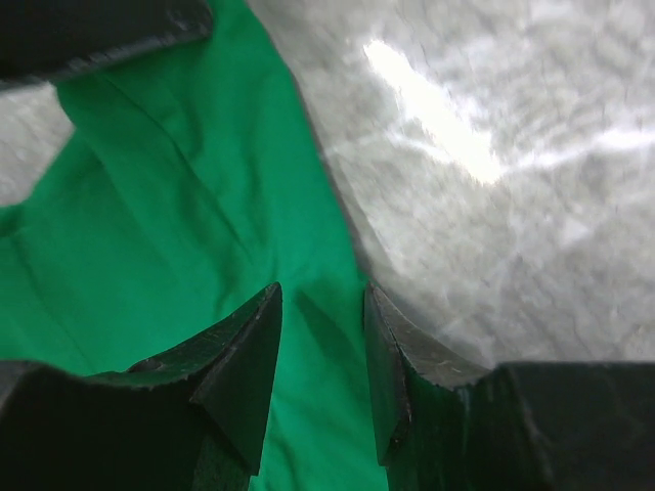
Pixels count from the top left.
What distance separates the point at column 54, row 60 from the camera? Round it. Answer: Roughly 13 cm from the viewpoint.
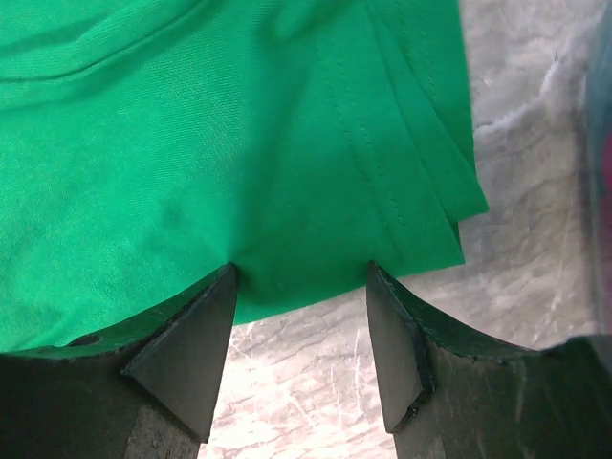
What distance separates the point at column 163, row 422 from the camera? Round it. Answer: Roughly 8 cm from the viewpoint.
